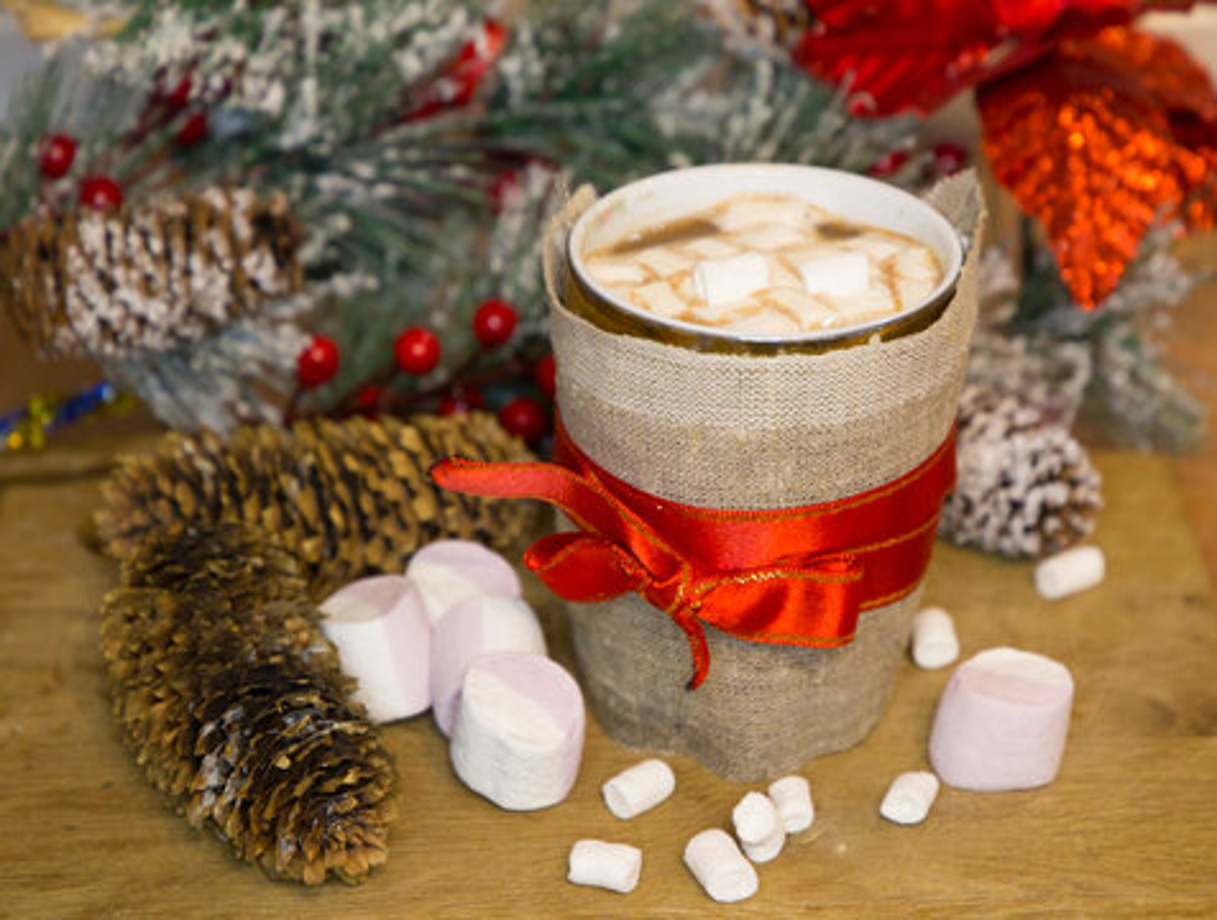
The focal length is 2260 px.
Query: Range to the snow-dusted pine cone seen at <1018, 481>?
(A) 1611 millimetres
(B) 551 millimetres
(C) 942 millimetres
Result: B
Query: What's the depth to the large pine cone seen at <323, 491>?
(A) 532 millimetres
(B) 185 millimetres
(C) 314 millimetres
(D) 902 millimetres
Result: A
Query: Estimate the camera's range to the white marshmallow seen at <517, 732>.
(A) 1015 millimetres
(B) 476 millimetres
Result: B
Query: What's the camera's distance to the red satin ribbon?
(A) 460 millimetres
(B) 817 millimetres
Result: A
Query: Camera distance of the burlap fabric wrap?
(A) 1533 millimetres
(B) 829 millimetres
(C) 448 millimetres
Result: C
